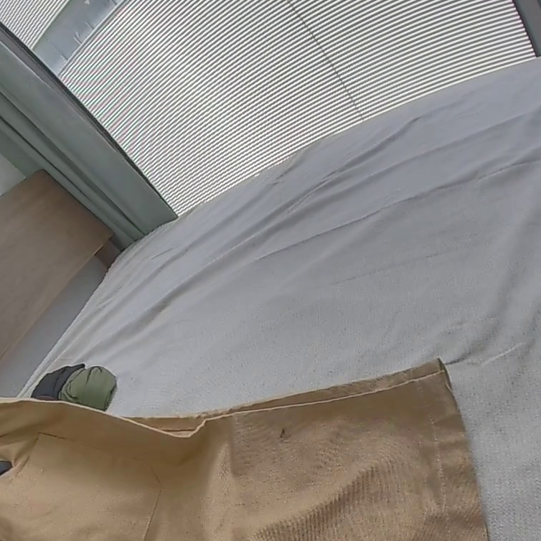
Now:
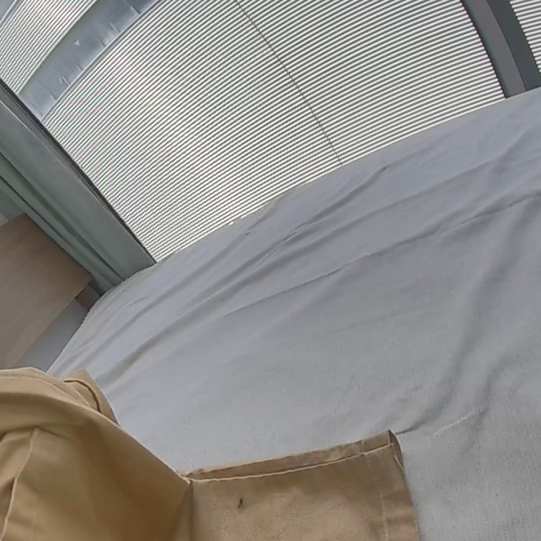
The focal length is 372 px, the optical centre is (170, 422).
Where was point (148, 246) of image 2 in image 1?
[170, 201]
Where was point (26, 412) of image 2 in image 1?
moved
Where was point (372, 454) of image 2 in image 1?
[421, 381]
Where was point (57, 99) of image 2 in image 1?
[68, 59]
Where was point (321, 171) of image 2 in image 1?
[349, 123]
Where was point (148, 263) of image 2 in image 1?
[171, 217]
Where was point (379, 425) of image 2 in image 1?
[427, 355]
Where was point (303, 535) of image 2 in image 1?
[352, 463]
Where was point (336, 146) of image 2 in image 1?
[359, 100]
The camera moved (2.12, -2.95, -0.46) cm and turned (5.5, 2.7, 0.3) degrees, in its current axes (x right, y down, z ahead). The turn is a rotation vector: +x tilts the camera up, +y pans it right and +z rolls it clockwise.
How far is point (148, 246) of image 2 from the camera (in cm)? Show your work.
In image 1: (170, 201)
Lens distortion: too large to triangulate
Estimated depth ≈ 138.6 cm
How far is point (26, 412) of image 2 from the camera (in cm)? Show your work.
In image 1: it moved, so can't triangulate
Estimated depth ≈ 20.2 cm
